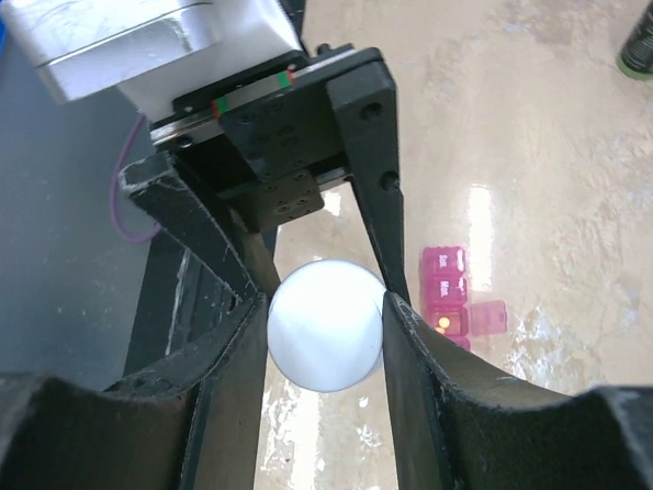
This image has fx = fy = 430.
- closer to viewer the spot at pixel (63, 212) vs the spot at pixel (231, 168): spot at pixel (231, 168)
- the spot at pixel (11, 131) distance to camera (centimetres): 59.6
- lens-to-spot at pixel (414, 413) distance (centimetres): 8.9
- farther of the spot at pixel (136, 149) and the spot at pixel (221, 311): spot at pixel (136, 149)
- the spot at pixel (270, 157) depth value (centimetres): 17.2
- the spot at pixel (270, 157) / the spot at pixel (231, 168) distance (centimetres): 2.0
